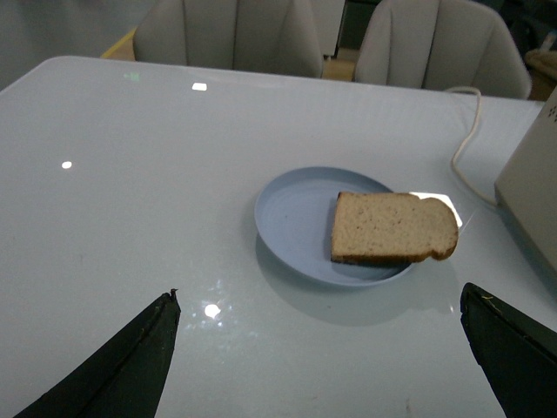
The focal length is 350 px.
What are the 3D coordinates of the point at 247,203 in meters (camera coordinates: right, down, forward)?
(-0.040, -0.014, 0.450)

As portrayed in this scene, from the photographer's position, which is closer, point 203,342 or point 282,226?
point 203,342

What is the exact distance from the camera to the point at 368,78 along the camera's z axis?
86.8 centimetres

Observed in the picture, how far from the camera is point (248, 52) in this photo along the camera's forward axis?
0.93 metres

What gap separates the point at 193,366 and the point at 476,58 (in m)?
1.02

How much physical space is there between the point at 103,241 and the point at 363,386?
303mm

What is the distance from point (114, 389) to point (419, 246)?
33.9cm

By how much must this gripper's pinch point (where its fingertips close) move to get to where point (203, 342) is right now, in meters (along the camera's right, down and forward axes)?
(-0.076, 0.093, 0.206)

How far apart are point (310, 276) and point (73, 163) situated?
37.2 cm

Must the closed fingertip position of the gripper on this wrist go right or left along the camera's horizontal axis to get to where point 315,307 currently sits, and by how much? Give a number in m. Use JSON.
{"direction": "right", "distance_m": 0.027}

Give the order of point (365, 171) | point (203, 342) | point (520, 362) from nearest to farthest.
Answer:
point (520, 362)
point (203, 342)
point (365, 171)

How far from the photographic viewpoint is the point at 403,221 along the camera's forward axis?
389 millimetres

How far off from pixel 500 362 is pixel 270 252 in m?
0.31

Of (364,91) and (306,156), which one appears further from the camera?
(364,91)

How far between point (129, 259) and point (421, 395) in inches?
12.12

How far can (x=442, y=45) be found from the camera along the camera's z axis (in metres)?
0.92

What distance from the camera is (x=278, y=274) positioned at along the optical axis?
37.0cm

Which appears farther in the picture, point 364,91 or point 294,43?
point 294,43

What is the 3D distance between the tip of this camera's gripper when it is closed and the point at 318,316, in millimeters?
251

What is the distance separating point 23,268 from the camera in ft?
1.14

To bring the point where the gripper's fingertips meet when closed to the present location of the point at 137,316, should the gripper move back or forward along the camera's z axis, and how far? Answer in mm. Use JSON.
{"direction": "back", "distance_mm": 24}

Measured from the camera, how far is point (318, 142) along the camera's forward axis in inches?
23.21

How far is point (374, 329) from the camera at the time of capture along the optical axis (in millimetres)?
333

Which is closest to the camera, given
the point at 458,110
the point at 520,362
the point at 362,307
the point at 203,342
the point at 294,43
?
the point at 520,362

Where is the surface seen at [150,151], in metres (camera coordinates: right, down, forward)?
(-0.193, -0.095, 0.521)

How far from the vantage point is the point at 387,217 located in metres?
0.40

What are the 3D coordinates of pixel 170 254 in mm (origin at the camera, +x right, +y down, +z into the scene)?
(-118, 44, 377)
